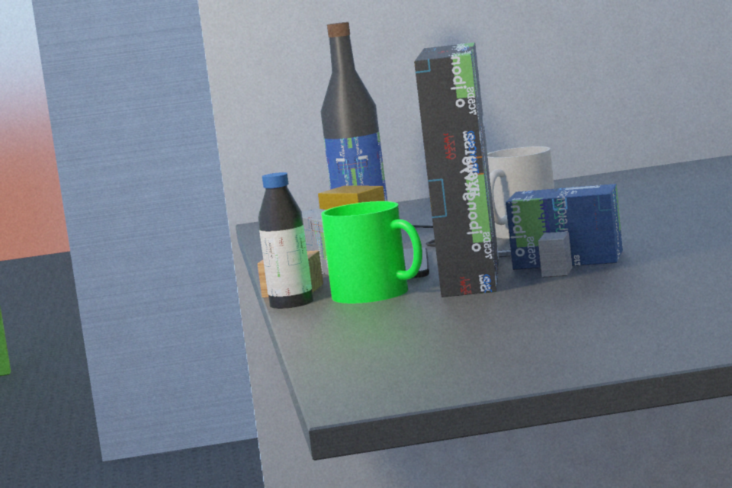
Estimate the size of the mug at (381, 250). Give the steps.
Real size ≈ 11.2 cm
Edges: (327, 257), (421, 245)
Size in the image = √((421 - 327)² + (257 - 245)²) = 95 px
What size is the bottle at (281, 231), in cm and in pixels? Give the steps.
Real size ≈ 15.7 cm
Edges: (274, 173), (291, 307)
Size in the image = √((291 - 274)² + (307 - 173)²) = 135 px
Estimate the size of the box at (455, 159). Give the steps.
Real size ≈ 29.3 cm
Edges: (443, 45), (471, 293)
Size in the image = √((471 - 443)² + (293 - 45)²) = 250 px
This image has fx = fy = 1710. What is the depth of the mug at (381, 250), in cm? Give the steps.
Distance = focal length × real size / size in the image = 1710 × 11.2 / 95 = 201.6 cm
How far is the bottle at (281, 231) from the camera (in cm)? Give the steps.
Distance = focal length × real size / size in the image = 1710 × 15.7 / 135 = 198.9 cm
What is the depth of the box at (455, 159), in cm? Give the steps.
Distance = focal length × real size / size in the image = 1710 × 29.3 / 250 = 200.4 cm
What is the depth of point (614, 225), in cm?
201.5
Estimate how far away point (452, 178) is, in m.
1.911
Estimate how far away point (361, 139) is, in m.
2.282
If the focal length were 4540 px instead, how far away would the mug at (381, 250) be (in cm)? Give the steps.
Distance = focal length × real size / size in the image = 4540 × 11.2 / 95 = 535.2 cm
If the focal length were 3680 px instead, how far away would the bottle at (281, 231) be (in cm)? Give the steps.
Distance = focal length × real size / size in the image = 3680 × 15.7 / 135 = 428.0 cm
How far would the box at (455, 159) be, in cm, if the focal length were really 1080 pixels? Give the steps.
Distance = focal length × real size / size in the image = 1080 × 29.3 / 250 = 126.6 cm
